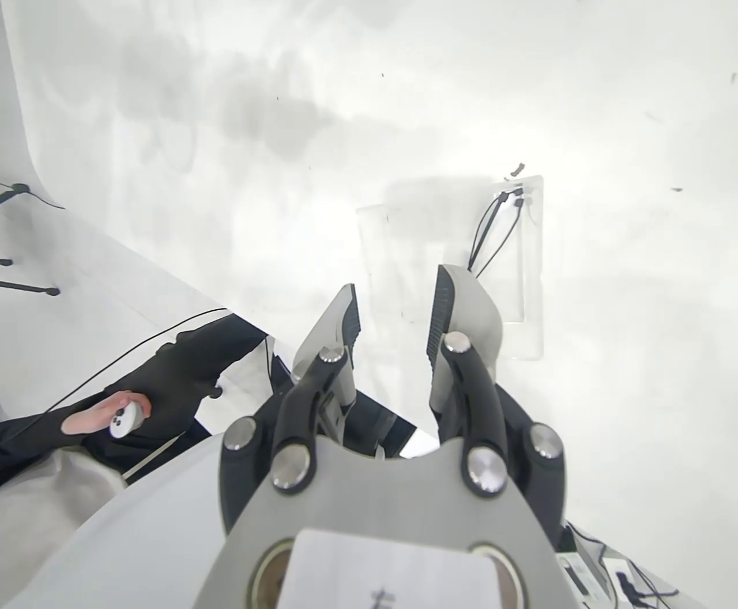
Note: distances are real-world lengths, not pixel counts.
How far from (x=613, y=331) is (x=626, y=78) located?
13.6cm

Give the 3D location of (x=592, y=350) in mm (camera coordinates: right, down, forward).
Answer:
(130, 42, 164)

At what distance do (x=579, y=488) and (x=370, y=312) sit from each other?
20.6 cm

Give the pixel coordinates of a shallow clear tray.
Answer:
(531, 260)

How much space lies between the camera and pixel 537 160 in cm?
14.6

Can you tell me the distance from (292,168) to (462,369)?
190mm

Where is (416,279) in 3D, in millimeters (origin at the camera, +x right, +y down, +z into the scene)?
(19, -3, 189)

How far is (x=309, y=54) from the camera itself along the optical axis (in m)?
0.168

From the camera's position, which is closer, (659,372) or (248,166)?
(659,372)

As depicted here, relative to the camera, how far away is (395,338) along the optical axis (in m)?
0.208

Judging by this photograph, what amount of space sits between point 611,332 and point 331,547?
0.186m

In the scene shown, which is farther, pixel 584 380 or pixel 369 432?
pixel 369 432

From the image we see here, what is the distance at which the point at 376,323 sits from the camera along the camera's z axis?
0.687 feet

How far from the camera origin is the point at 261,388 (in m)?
1.274

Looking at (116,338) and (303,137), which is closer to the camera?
(303,137)

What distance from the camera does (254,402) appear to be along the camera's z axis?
131.6 centimetres

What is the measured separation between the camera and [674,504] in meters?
0.174

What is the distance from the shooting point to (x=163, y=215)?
24.7 cm
